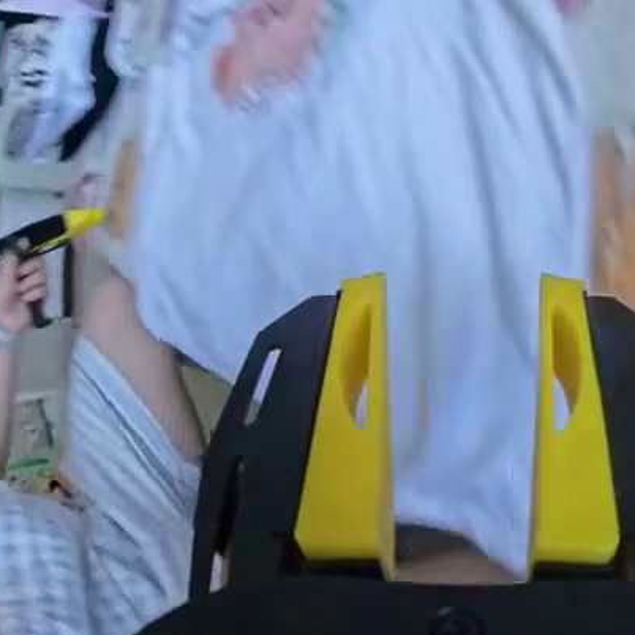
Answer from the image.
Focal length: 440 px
Input: Seen from the camera, which is farther off, pixel [299, 103] or pixel [234, 128]?
Output: pixel [234, 128]
Input: what is distance of pixel [371, 142] to the camera
[centimeters] No need to be exact. Digits only.
Output: 27
Input: Estimate depth: pixel [566, 52]. [centimeters] No need to be exact. Digits only.
Output: 17
Input: Figure out whether pixel [108, 229] or pixel [528, 359] is nearer the camera.
Output: pixel [528, 359]
Input: Can you measure pixel [234, 128] to pixel [108, 229], in centimeters? No need to be exact. Digits only.
Output: 39
